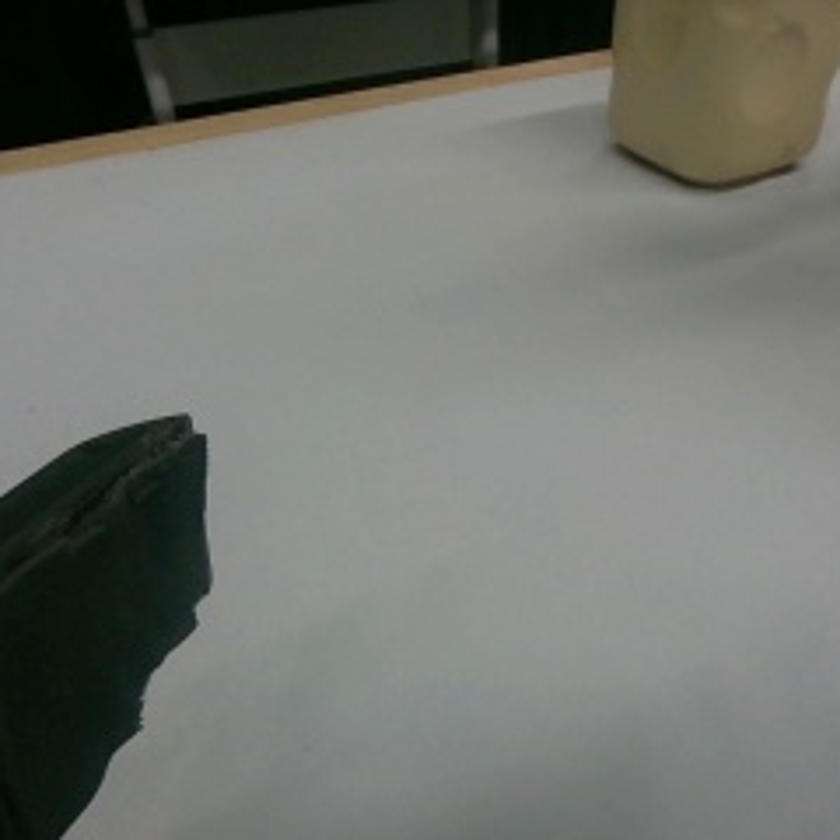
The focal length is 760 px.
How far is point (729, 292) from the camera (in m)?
0.278
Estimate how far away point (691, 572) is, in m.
0.181
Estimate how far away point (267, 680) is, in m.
0.158
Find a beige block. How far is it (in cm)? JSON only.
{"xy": [726, 78], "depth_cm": 31.0}
